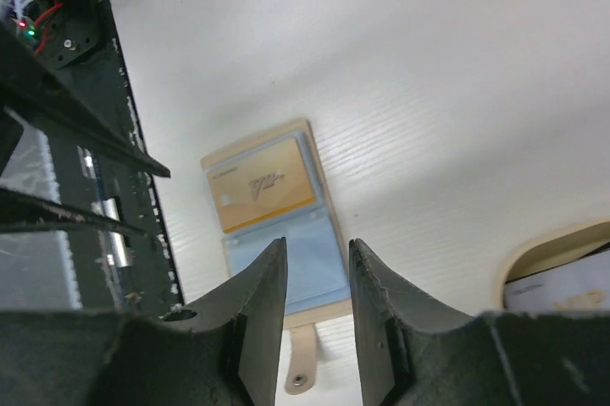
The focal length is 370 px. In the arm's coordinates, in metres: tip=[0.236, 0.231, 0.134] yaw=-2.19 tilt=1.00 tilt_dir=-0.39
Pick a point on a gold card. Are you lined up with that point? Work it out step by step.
Gold card: at (261, 188)
Where the gripper would land if lowered vertically: (376, 240)
Offset right in the image ≈ -0.089 m
Offset up in the image ≈ 0.041 m
Image right, in the arm's axes = (cos(yaw), sin(yaw)) = (cos(-2.19), sin(-2.19)) = (-0.580, -0.814)
Image up, in the arm's axes = (-sin(yaw), cos(yaw)) = (0.814, -0.580)
Move = offset right × image right + offset up × image up = -0.089 × (-0.580, -0.814) + 0.041 × (0.814, -0.580) = (0.085, 0.049) m
Goal = tip + move = (0.236, 0.231) + (0.085, 0.049) = (0.321, 0.280) m
Distance to move = √(0.085² + 0.049²) = 0.098 m
Lined up (within 0.02 m)? 0.098 ≥ 0.02, so no
